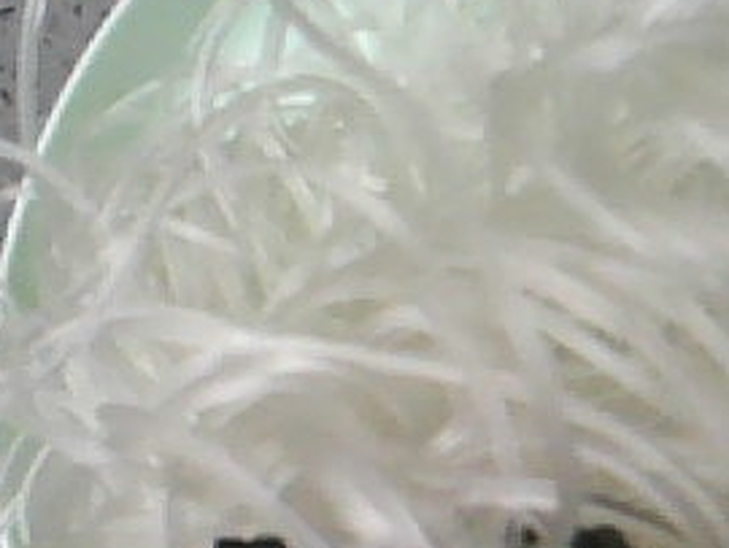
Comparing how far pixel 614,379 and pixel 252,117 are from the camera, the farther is pixel 252,117.
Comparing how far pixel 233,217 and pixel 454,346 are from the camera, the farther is pixel 233,217.
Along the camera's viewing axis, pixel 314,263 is 6.0 in out.
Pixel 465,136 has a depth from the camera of 6.2 in.
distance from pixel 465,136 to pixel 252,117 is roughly 1.3 in
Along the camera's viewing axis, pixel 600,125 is 6.0 in out.
